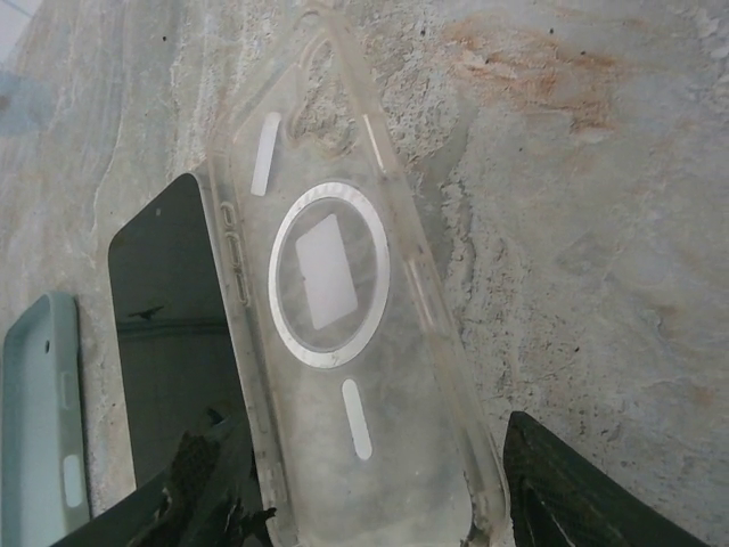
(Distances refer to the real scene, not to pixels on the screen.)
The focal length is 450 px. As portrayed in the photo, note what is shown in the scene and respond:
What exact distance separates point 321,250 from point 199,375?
6.3 centimetres

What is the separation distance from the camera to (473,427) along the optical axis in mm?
109

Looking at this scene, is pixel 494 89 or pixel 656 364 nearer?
pixel 656 364

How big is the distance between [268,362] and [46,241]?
0.208 m

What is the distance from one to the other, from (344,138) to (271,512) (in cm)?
12.0

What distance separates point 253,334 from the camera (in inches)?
6.16

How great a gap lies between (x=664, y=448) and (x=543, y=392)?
25 millimetres

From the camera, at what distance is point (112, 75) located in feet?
0.820

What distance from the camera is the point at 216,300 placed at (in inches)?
6.08

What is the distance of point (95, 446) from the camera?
205 millimetres

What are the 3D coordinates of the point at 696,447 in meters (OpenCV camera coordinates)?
(0.063, 0.033, 0.085)

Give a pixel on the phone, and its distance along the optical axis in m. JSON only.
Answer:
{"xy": [171, 331], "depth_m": 0.167}

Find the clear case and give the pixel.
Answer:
(343, 343)

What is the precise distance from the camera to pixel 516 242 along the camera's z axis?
0.110m

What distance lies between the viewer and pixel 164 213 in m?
0.178

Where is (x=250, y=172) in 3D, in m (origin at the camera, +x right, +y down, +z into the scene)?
(-0.045, -0.039, 0.170)

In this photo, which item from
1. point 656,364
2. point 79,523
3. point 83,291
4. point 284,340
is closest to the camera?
point 656,364

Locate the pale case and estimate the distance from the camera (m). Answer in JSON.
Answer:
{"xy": [40, 410], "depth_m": 0.240}

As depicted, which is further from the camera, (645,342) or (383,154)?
(383,154)

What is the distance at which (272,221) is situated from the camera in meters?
0.159
